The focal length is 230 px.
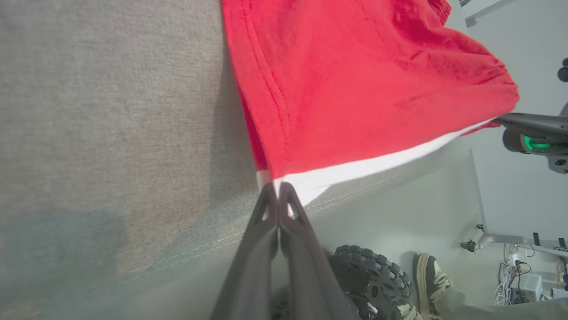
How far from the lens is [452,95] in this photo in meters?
0.236

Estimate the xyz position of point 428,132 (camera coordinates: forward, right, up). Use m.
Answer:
(0.202, 0.124, 0.024)

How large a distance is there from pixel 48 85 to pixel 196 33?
7.4 centimetres

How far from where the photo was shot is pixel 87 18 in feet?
0.325

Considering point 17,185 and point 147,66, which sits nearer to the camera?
point 17,185

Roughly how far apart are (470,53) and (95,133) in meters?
0.361

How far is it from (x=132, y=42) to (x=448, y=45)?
12.06 inches

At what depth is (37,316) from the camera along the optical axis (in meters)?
0.094

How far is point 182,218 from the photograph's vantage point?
13.2cm

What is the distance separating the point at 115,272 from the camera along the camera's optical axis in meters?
0.112

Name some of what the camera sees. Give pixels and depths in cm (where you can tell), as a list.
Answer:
- wheel (373, 281)
- garment (359, 85): 19.9 cm

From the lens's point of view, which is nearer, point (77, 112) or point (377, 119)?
point (77, 112)

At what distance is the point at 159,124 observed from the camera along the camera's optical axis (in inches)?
4.71

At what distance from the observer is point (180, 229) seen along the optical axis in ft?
0.433

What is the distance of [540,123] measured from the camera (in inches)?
9.66

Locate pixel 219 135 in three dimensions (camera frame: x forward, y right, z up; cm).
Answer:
(14.2, -3.9, 1.4)

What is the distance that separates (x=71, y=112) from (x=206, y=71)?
0.221 ft

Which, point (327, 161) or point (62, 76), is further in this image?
point (327, 161)
